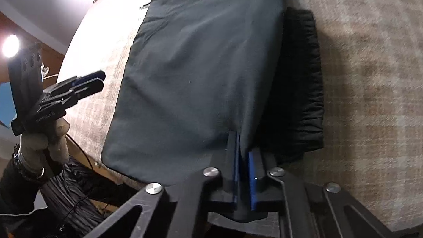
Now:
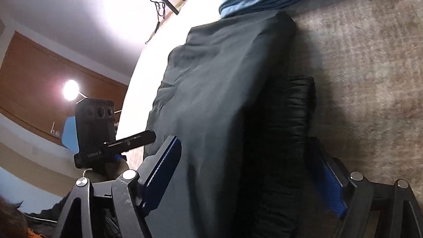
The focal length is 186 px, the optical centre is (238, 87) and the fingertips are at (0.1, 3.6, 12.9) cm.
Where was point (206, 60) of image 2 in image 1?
out of view
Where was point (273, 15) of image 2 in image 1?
out of view
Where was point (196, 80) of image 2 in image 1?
[200, 10]
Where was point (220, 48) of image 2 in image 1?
out of view
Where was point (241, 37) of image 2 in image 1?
out of view
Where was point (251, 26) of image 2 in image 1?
out of view
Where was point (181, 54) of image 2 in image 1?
out of view
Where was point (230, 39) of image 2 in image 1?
out of view
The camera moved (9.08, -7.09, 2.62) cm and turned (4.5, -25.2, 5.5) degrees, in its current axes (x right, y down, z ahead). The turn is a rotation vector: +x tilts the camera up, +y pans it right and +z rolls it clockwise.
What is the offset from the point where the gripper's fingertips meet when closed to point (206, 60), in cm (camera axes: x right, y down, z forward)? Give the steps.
Match in image 1: out of view, so can't triangulate
Depth ≈ 19.4 cm
Right of the camera = (x - centre x) × depth / focal length = (206 - 238) × 19.4 / 186 = -3.3 cm
Down from the camera = (y - centre y) × depth / focal length = (60 - 87) × 19.4 / 186 = -2.8 cm
From the fingertips = (right, down, depth) - fingertips = (-3.3, -2.8, 19.4) - (0.1, 3.6, 12.9) = (-3.4, -6.4, 6.5) cm
Between the fingers? no
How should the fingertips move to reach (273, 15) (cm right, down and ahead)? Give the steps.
Match in image 1: out of view, so can't triangulate
Depth ≈ 14.7 cm
Right of the camera ≈ 3.0 cm
Down from the camera ≈ -6.0 cm
From the fingertips = (right, down, depth) - fingertips = (3.0, -6.0, 14.7) - (0.1, 3.6, 12.9) = (2.9, -9.6, 1.8) cm
Between the fingers? no
